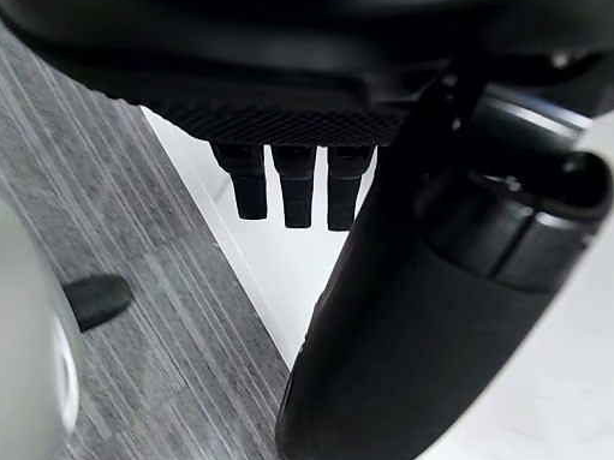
[request] Depth to point (40, 184), please. Round it. Tell me briefly.
[reply] The camera is 21 inches from point (40, 184).
[request] Check whether point (13, 90) lies at a greater depth than point (610, 183). Reply YES or NO.
[reply] YES
[request] Let me know the depth of point (381, 53). Round it. Tell me briefly.
[reply] 2 inches from the camera.
[request] So how far away from us is point (154, 405) in this picture? Round it. Tell me briefly.
[reply] 21 inches or so.
[request] Checking: how far is point (69, 162) from my camera right now? Round it. Tell me briefly.
[reply] Around 22 inches.
[request] Need depth of point (132, 401) from the camera. Round it. Tell me briefly.
[reply] Estimated at 20 inches.
